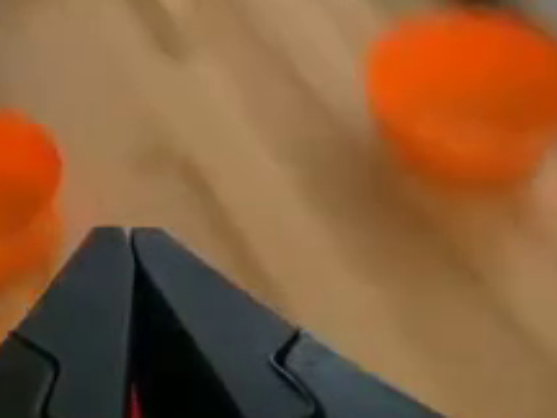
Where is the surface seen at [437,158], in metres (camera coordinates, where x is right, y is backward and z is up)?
(0.086, -0.511, 0.030)

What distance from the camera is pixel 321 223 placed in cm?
51.4

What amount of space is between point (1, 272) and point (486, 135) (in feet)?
1.000

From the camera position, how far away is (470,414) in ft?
1.434

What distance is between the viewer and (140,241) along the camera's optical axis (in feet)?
0.338

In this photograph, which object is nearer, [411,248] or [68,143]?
[411,248]

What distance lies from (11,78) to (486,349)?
1.217ft

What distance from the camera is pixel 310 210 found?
0.520m

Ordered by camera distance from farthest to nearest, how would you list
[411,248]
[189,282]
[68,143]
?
1. [68,143]
2. [411,248]
3. [189,282]

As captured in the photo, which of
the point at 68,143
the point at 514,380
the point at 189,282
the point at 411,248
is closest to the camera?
the point at 189,282

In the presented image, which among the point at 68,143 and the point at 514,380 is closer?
the point at 514,380

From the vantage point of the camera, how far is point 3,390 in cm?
6.4

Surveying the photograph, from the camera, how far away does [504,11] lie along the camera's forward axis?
0.619 meters

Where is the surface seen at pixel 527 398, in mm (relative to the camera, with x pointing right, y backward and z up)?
(112, -444, -88)

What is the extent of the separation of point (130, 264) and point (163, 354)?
0.011 meters

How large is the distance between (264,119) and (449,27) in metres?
0.128

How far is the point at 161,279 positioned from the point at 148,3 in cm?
60.5

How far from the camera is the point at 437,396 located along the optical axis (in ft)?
1.456

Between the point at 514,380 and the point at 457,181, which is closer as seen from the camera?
the point at 514,380

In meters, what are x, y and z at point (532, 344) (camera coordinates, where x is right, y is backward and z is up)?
(0.119, -0.463, -0.065)

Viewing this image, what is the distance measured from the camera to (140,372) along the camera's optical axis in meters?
0.095

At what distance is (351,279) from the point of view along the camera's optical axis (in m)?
0.488

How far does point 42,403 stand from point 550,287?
17.67 inches
